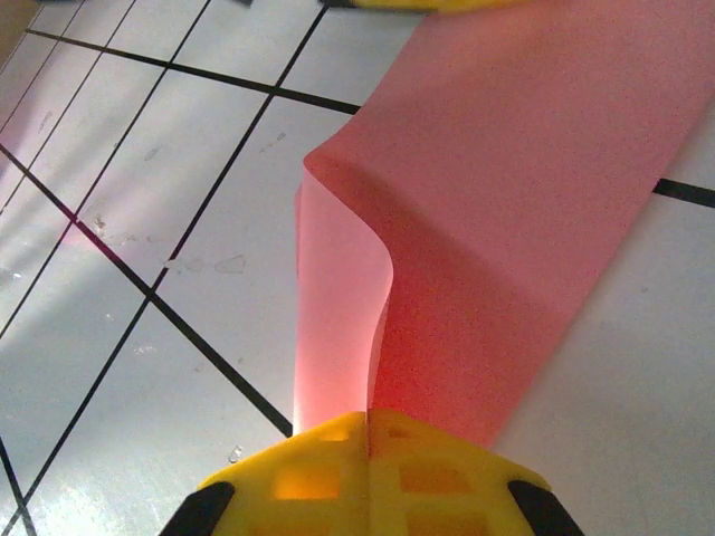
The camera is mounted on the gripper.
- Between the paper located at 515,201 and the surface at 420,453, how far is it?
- 73 mm
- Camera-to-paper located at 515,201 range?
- 116 mm
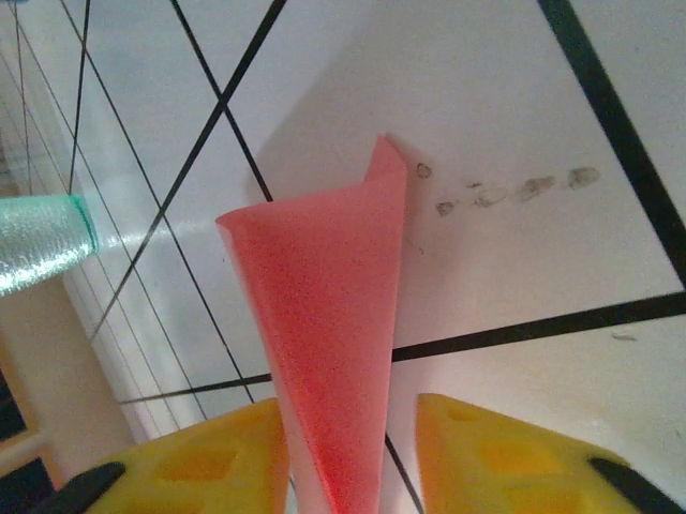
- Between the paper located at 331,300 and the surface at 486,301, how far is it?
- 35 mm
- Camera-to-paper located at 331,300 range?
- 91 mm
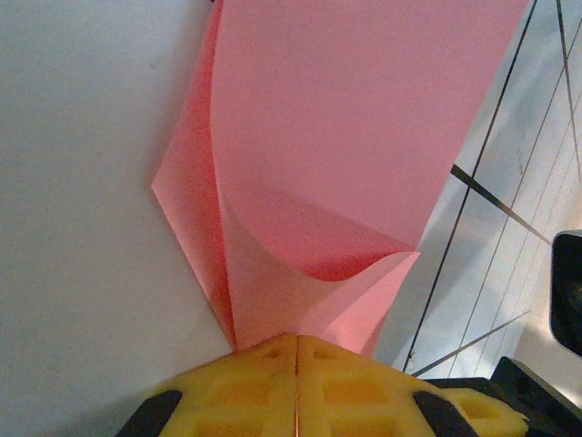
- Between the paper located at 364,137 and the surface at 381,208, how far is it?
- 23 mm
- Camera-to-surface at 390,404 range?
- 61 mm
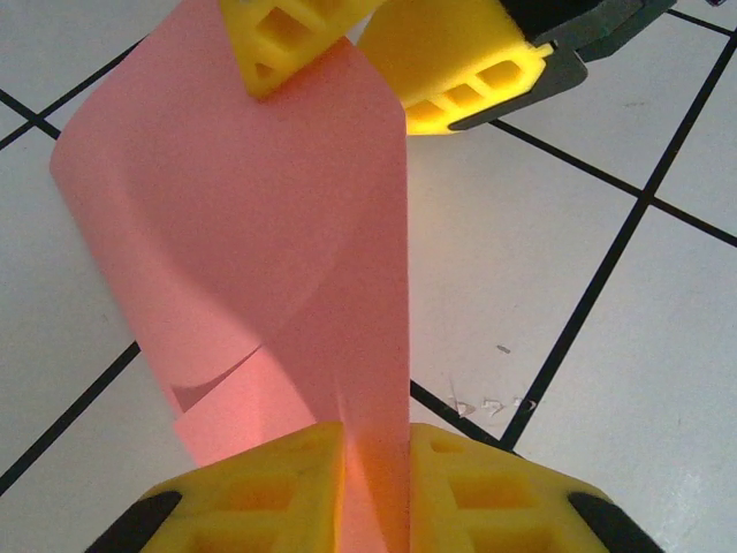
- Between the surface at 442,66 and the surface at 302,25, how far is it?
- 35 mm
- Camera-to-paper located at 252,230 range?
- 119 mm
